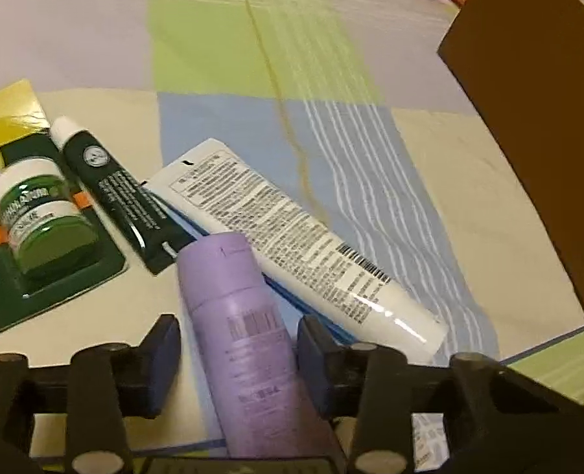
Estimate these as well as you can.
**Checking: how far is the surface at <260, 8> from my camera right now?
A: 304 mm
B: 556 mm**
A

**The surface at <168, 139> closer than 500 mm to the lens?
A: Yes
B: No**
A

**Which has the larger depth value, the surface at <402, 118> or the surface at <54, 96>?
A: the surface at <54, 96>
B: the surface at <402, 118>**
B

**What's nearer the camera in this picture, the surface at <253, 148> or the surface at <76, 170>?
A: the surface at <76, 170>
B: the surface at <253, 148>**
A

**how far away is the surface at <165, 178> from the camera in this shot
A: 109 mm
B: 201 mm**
B

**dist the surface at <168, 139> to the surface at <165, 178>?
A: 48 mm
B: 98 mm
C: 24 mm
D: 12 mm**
C

